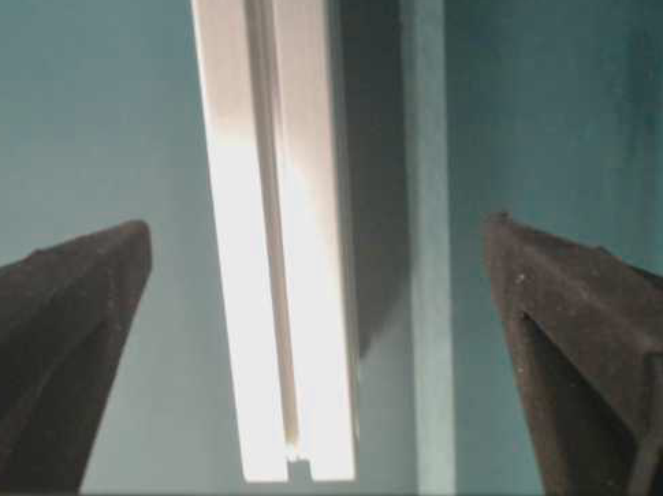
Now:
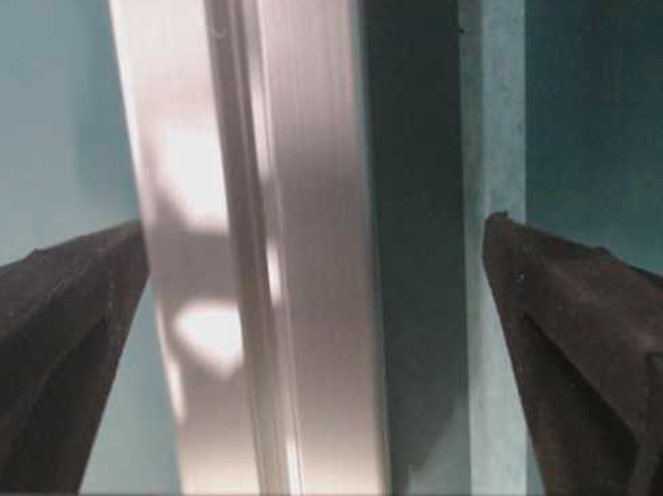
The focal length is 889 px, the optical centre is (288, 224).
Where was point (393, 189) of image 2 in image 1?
[358, 132]
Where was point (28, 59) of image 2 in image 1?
[117, 43]
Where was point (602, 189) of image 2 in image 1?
[496, 134]
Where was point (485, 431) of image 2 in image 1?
[422, 304]
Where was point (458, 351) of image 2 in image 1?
[403, 246]
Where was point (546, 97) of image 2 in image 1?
[458, 72]
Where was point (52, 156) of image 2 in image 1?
[131, 108]
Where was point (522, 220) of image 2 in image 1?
[444, 155]
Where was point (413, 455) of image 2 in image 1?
[372, 322]
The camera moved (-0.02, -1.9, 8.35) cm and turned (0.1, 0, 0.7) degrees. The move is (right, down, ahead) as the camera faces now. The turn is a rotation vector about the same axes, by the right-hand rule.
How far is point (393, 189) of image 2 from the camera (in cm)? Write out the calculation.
In image 1: (358, 132)
Lens distortion: small
Corrected for the turn = (358, 132) rotated by (-0.1, 0, -0.7) degrees = (357, 133)
Parallax in y = 133 - 189 = -56 px
Pixels from centre = 133 - 224 = -91 px
Depth = (focal length * move down - pixels from centre * move ahead) / parallax = (889 * (-1.9) - (-91) * 8.35) / (-56) = (-1689.1 - (-759.85)) / (-56) = -929.25 / (-56) = 16.6 cm
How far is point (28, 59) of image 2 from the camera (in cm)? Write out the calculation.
In image 1: (117, 43)
Lens distortion: small
Corrected for the turn = (117, 43) rotated by (-0.1, 0, -0.7) degrees = (115, 47)
Parallax in x = 115 - 28 = 87 px
Pixels from centre = 115 - 288 = -173 px
Depth = (focal length * move right - pixels from centre * move ahead) / parallax = (889 * (-0.02) - (-173) * 8.35) / 87 = (-17.78 - (-1444.55)) / 87 = 1426.77 / 87 = 16.4 cm
